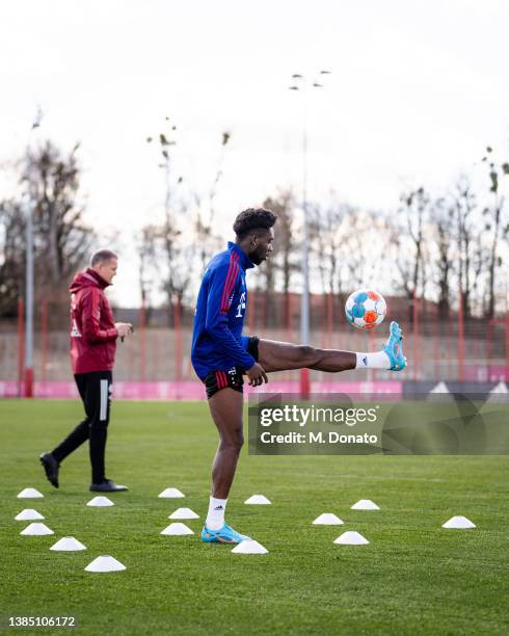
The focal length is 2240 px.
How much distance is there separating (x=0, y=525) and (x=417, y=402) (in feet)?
139

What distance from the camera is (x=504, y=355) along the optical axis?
68437 mm

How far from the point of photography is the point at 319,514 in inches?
697

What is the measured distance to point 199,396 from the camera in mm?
71875

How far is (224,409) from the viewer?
14.7 m

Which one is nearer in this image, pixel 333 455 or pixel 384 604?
pixel 384 604

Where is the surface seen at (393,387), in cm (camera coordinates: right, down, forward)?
(398, 198, 6431)

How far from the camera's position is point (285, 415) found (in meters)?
47.6

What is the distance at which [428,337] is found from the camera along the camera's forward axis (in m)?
70.9

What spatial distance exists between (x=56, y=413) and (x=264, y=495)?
1295 inches

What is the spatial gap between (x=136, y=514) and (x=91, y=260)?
3893mm

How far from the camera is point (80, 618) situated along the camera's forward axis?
33.6 ft

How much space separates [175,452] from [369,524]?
47.1ft

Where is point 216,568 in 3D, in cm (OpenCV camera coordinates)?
(-22, 143, 1278)

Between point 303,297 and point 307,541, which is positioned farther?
point 303,297

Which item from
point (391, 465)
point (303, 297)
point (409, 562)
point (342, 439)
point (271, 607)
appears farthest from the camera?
point (303, 297)

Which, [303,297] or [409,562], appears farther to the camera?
[303,297]

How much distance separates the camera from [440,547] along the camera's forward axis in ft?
47.0

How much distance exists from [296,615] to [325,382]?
201ft

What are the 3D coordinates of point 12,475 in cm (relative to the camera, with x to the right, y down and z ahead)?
(-260, 170, 2416)

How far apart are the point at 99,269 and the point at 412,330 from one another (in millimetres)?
52029

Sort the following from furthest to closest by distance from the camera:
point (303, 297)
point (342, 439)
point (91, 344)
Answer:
point (303, 297)
point (342, 439)
point (91, 344)

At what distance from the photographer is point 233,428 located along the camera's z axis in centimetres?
1474
